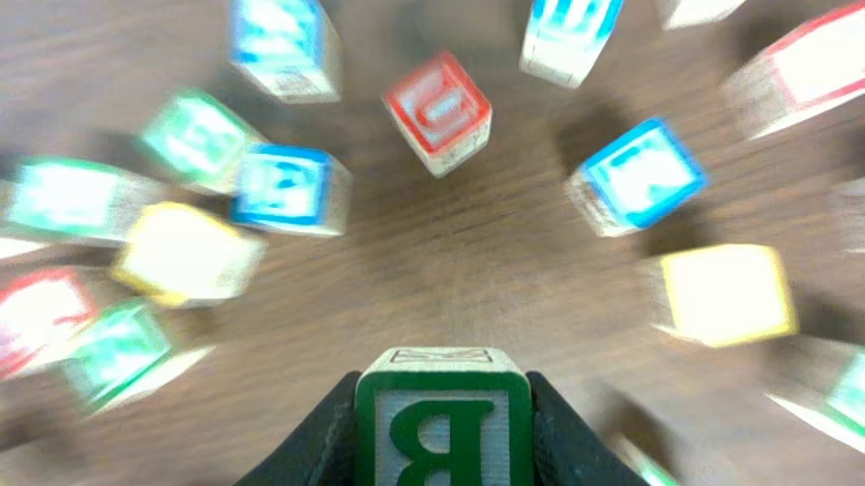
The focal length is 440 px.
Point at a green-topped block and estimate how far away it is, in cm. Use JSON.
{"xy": [196, 137], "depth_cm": 16.2}
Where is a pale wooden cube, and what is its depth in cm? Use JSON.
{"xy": [569, 31], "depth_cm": 15.7}
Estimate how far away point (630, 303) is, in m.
0.174
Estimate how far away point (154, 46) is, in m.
0.200
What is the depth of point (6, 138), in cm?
20.2
